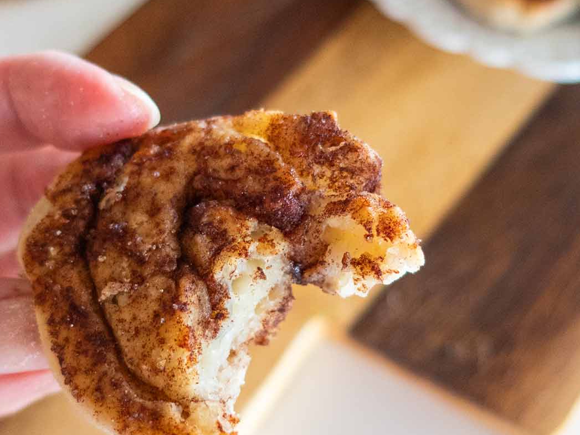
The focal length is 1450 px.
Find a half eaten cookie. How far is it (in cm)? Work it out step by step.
Position in the image: (199, 266)
Endpoints: (58, 380), (358, 141)
Size in the image = √((358 - 58)² + (380 - 141)²) = 384 px
True size ≈ 7.2 cm
Distance = focal length · true size / size in the image = 1450 · 7.2 / 384 = 27.2 cm
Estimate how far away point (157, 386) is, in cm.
26.7
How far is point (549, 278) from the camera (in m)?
0.363
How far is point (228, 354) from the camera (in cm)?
27.5
